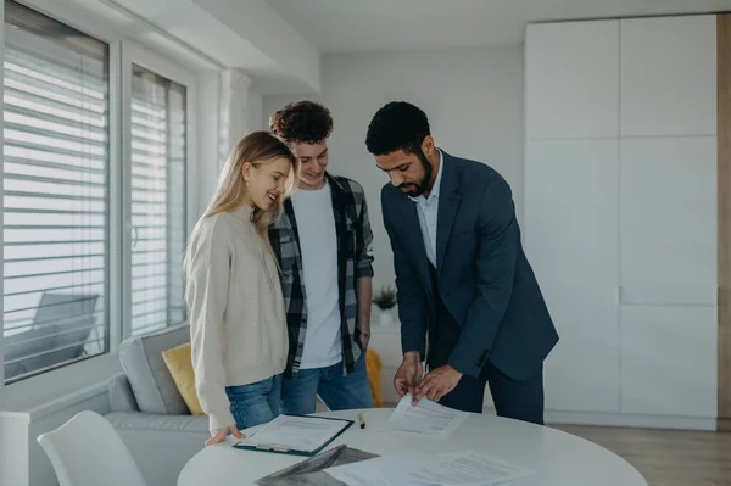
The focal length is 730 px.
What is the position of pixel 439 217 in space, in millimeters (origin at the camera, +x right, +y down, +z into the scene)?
(212, -73, 2086)

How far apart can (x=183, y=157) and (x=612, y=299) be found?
2773mm

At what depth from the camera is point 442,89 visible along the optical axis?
525 cm

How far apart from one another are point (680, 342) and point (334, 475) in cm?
358

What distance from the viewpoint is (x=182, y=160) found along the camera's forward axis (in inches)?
172

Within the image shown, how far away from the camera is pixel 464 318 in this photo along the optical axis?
6.96 ft

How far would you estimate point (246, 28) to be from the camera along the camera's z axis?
12.5 feet

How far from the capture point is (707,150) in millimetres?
4414

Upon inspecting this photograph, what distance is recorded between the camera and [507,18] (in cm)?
449

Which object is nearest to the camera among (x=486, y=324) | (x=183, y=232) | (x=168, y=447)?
(x=486, y=324)

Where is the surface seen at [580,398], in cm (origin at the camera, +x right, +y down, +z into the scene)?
(135, 98, 455)

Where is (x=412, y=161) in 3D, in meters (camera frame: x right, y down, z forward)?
(0.13, -0.23, 2.01)

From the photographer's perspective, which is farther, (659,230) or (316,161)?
(659,230)

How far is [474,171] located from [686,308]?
2.92 meters

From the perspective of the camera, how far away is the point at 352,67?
5.36 m

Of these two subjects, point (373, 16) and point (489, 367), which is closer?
point (489, 367)

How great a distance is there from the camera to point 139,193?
12.4 ft

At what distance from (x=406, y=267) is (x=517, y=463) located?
2.76ft

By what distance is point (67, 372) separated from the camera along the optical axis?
3.09m

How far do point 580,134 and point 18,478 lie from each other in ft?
11.7

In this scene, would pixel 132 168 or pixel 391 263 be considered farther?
pixel 391 263

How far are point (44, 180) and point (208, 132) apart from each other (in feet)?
5.19

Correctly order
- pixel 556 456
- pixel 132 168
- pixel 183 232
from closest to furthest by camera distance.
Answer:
pixel 556 456 < pixel 132 168 < pixel 183 232
